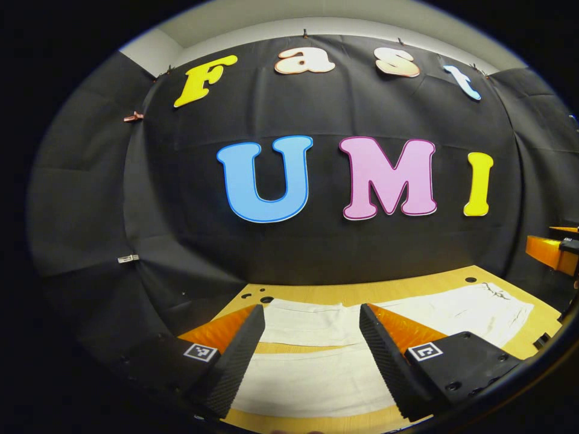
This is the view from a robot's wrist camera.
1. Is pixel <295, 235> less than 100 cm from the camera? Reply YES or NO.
YES
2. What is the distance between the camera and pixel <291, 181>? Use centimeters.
60.1 cm
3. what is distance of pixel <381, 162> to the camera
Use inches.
21.4 in
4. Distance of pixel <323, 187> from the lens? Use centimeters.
59.7 cm
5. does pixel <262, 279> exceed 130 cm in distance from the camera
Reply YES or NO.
NO
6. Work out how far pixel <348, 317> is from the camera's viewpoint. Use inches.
19.1 in
